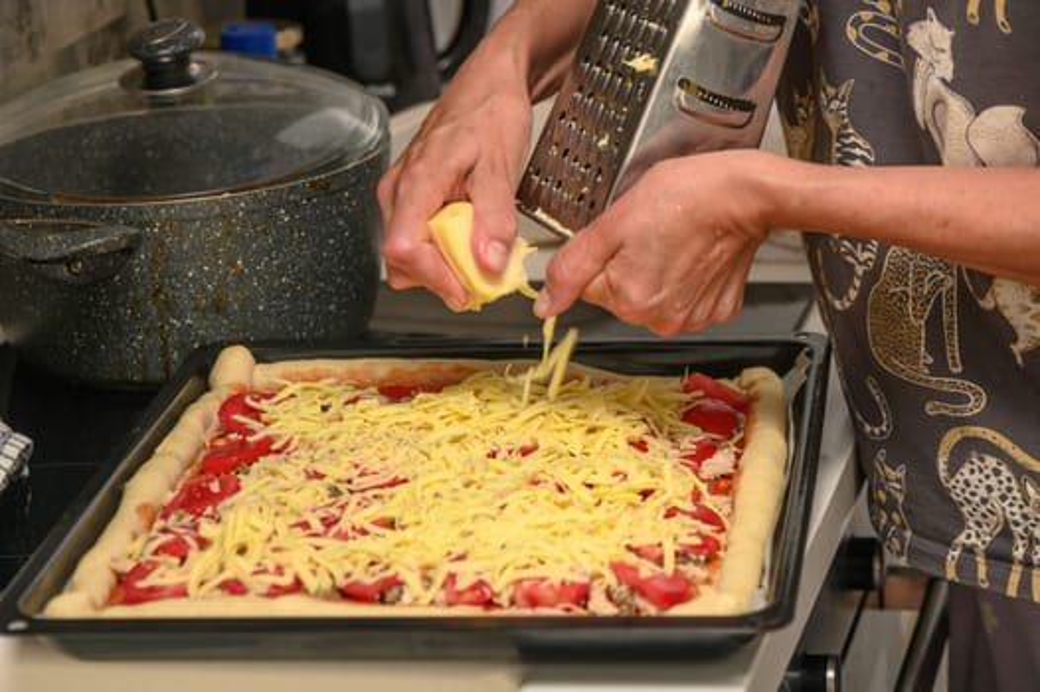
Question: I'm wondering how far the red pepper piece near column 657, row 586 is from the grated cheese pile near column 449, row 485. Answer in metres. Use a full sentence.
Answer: From the grated cheese pile near column 449, row 485 to the red pepper piece near column 657, row 586 it is 0.19m.

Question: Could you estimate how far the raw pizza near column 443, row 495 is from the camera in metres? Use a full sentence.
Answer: The raw pizza near column 443, row 495 appears at a camera distance of 1.65m.

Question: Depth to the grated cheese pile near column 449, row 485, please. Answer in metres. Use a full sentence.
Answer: Seen from the camera, the grated cheese pile near column 449, row 485 lies at a depth of 1.66m.

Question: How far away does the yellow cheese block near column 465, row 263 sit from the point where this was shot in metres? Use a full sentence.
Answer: The distance from the camera to the yellow cheese block near column 465, row 263 comes out to 1.70m.

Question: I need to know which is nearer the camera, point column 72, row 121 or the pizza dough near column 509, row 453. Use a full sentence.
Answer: Of point column 72, row 121 and the pizza dough near column 509, row 453, the shallower in depth is the pizza dough near column 509, row 453.

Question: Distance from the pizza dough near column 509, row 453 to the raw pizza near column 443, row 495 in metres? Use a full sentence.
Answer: The distance separating the raw pizza near column 443, row 495 and the pizza dough near column 509, row 453 is roughly 0.08m.

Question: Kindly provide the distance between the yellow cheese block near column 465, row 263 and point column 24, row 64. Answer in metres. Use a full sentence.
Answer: Point column 24, row 64 lies at a distance from the yellow cheese block near column 465, row 263 of about 0.65m.

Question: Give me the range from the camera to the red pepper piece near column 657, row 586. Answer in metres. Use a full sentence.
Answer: The scene depth at the red pepper piece near column 657, row 586 is 1.53m.

